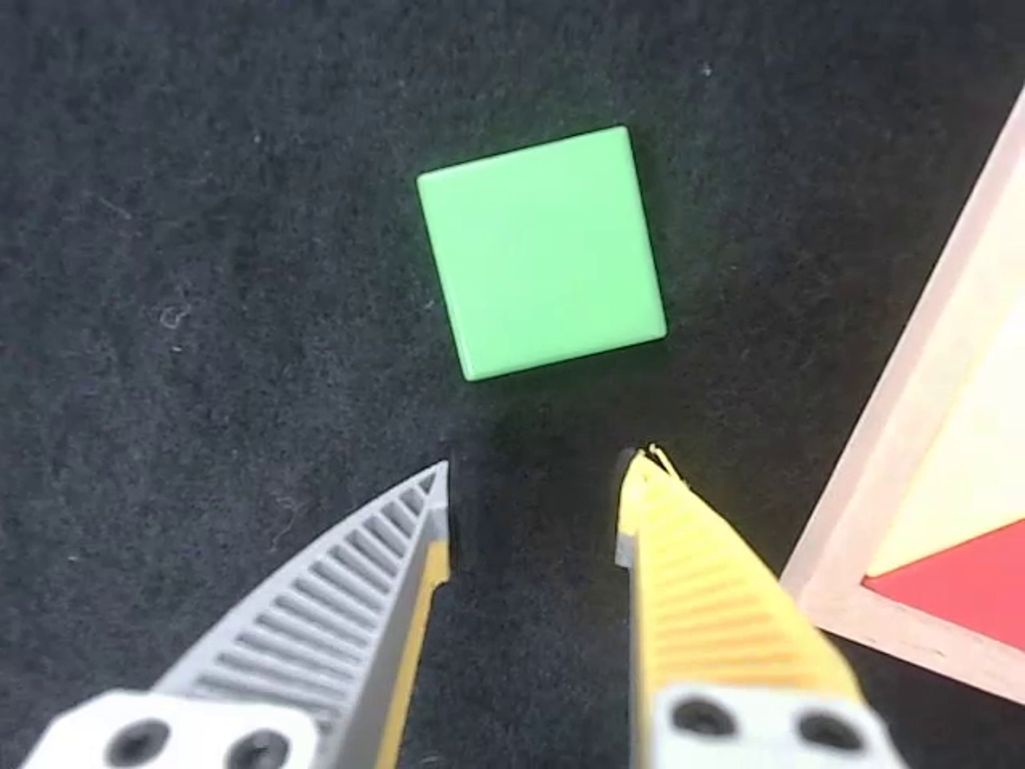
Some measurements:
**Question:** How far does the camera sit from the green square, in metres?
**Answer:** About 0.119 m

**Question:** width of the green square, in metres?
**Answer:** About 0.035 m

